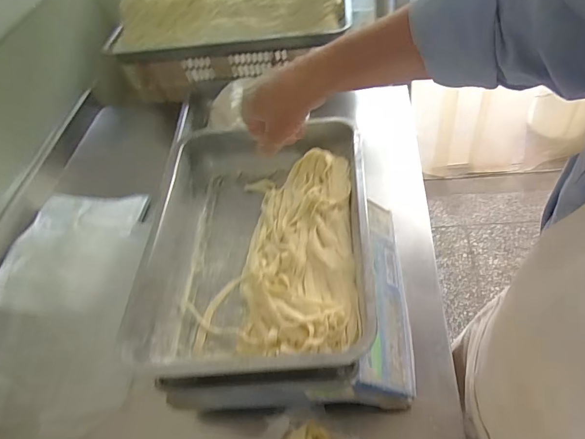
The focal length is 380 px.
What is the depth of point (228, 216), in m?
0.49
